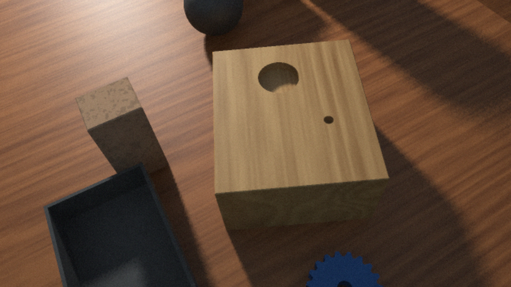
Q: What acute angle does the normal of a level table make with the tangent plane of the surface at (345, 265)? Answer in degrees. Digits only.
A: 90
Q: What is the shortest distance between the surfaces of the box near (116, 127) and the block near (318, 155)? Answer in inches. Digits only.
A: 1.7
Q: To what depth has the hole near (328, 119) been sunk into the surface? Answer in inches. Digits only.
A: 0.2
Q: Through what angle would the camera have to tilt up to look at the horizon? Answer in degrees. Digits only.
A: 57
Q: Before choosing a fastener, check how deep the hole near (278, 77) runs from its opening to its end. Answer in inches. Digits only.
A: 0.3
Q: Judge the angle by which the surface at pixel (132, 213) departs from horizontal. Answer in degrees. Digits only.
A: 0
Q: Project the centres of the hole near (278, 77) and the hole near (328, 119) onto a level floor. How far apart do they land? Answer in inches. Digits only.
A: 2.0
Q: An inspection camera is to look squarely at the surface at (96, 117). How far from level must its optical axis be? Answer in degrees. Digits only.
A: 90
